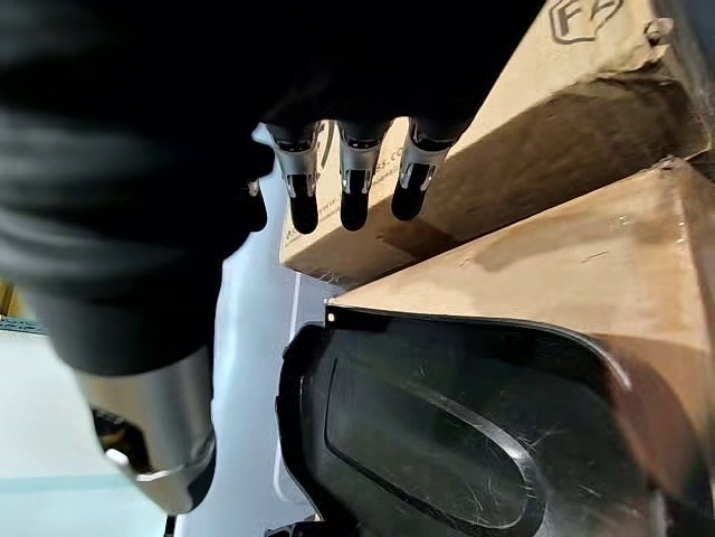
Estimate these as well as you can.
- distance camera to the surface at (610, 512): 4.4 in.
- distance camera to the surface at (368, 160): 5.4 in.
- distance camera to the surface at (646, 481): 4.2 in.
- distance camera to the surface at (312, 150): 5.4 in.
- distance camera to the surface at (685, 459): 4.1 in.
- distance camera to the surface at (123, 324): 2.7 in.
